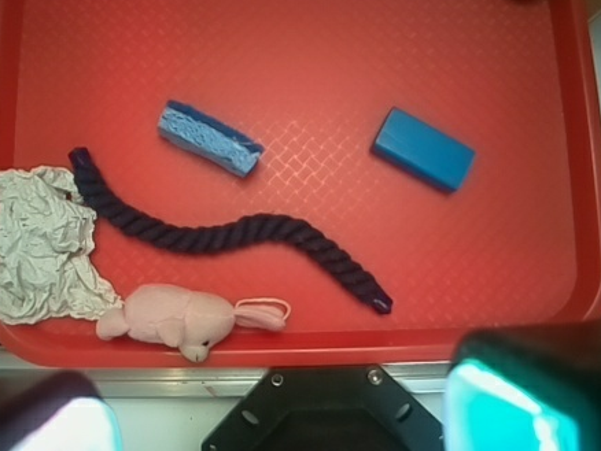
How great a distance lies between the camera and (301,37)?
0.312 metres

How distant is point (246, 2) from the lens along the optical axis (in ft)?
1.025

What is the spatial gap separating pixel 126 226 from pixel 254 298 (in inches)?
3.74

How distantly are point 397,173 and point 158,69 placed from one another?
6.94 inches

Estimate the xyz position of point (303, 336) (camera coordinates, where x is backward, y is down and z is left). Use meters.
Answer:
(-0.289, 0.071, -0.002)

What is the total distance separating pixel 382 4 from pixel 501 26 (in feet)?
0.287

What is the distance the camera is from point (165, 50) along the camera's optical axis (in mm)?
306

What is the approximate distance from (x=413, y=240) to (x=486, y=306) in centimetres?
6.5

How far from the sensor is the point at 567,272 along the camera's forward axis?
12.05 inches

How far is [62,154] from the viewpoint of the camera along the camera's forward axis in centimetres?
29.7

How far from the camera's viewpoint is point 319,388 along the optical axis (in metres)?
0.270

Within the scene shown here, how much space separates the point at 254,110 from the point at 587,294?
254 mm

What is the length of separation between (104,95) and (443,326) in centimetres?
27.5

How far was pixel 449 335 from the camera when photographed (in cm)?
29.3

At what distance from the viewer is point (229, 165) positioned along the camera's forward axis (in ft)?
0.932

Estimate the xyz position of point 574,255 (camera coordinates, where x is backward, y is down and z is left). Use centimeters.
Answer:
(-30.8, 2.0, -18.8)

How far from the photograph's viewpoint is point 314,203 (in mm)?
300

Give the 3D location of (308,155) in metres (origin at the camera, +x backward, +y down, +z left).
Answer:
(-0.303, -0.047, -0.005)
